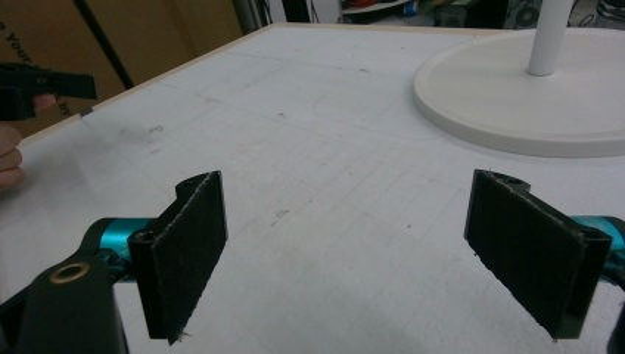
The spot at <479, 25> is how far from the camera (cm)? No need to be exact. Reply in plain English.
The spot at <479, 25> sits 145 cm from the camera.
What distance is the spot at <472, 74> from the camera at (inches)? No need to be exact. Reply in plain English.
The spot at <472, 74> lies at roughly 11 in from the camera.
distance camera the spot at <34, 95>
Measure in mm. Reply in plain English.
The depth of the spot at <34, 95> is 297 mm.
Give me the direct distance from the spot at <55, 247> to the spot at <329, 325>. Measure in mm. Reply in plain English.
distance from the spot at <55, 247> to the spot at <329, 325> is roughly 225 mm
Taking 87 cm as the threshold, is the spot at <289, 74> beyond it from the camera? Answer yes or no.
no
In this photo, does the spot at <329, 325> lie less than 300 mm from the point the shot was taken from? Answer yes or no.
yes
